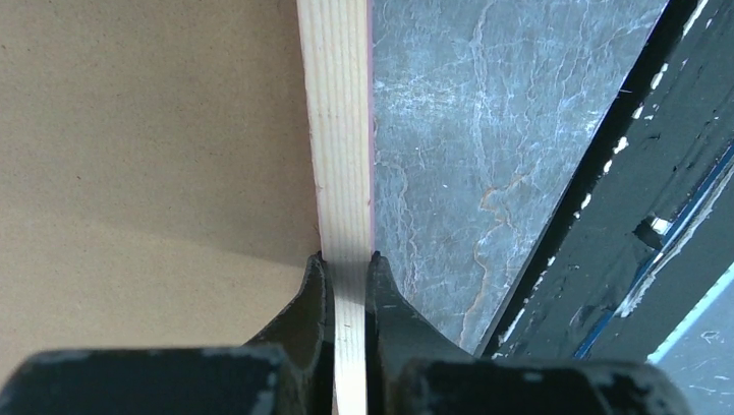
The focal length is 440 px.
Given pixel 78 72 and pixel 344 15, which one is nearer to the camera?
pixel 344 15

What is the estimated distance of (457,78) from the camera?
18.7 centimetres

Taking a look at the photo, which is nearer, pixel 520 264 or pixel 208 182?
pixel 208 182

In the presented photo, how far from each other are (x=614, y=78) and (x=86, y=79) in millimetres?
216

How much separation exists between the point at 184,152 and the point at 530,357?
0.819 ft

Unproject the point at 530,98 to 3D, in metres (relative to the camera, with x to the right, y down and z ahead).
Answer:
(0.072, -0.048, 0.195)

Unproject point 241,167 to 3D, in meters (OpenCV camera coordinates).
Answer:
(-0.054, -0.017, 0.190)

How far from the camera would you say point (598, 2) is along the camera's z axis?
0.575 feet

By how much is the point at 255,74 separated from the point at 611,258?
22.0 cm

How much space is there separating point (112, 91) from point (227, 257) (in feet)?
0.306

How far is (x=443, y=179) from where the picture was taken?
0.215 meters

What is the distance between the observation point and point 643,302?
0.278 meters

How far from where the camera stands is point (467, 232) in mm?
236

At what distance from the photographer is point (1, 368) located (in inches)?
9.90

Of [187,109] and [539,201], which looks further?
[539,201]

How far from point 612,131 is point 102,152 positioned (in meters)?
0.228

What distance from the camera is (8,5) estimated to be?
144 mm

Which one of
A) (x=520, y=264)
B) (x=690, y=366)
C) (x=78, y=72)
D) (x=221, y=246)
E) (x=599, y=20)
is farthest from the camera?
(x=690, y=366)

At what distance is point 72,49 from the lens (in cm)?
15.4

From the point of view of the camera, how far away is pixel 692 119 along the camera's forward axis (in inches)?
8.22

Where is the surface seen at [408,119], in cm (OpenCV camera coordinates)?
(1.8, -3.9, 19.5)

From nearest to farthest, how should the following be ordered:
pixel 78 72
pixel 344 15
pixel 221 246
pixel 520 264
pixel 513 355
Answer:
1. pixel 344 15
2. pixel 78 72
3. pixel 221 246
4. pixel 520 264
5. pixel 513 355

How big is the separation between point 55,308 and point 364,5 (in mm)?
232
